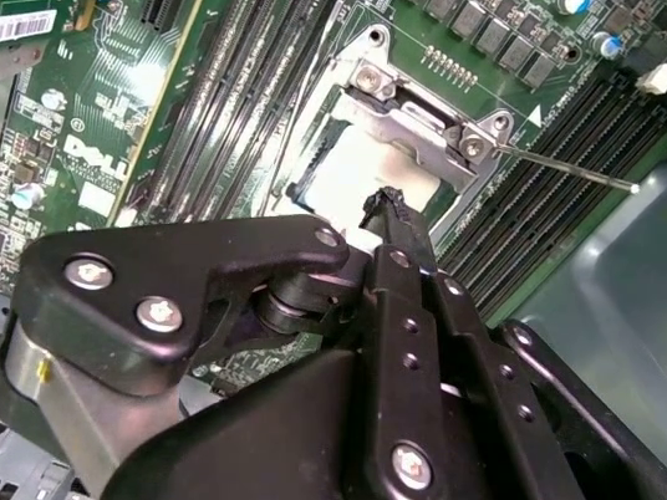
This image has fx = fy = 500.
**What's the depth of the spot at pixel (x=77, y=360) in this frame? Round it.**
Approximately 7 centimetres

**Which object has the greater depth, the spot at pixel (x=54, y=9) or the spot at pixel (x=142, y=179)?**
The spot at pixel (x=142, y=179)

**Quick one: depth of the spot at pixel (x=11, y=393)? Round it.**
Approximately 8 centimetres

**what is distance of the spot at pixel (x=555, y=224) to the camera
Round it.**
Approximately 20 centimetres

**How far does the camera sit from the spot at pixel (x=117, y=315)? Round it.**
Approximately 7 centimetres

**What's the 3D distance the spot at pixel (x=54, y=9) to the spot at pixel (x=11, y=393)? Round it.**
Approximately 12 centimetres

